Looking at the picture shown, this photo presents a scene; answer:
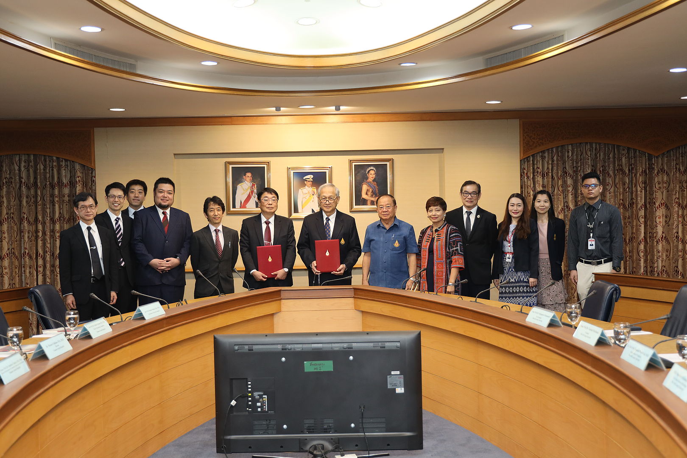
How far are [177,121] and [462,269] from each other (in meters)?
4.23

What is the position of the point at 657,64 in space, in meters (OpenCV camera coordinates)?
(2.71, -1.42, 4.99)

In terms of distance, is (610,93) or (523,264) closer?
(523,264)

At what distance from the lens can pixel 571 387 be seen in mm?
2246

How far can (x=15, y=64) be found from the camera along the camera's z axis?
4.52 meters

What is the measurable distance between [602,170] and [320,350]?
21.0ft

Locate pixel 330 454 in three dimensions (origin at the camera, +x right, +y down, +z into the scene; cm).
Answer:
(-5, 92, 235)

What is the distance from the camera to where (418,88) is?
18.8ft

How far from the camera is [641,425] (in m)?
1.70

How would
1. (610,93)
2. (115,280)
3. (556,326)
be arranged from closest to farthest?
1. (556,326)
2. (115,280)
3. (610,93)

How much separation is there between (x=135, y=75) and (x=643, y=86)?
16.3 feet

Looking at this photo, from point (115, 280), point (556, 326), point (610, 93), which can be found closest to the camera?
point (556, 326)

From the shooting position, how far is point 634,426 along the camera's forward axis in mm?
1776

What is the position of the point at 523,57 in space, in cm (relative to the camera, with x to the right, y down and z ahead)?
(149, -142, 480)

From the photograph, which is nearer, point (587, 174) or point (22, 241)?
point (587, 174)

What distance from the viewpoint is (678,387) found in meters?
1.59

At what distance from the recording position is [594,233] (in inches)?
208

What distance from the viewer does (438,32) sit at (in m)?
4.67

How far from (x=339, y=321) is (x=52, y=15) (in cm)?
282

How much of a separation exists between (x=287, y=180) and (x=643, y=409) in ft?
19.6

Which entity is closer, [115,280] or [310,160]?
[115,280]

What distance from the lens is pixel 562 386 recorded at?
7.56 feet

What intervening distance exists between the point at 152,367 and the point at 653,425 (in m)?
2.19
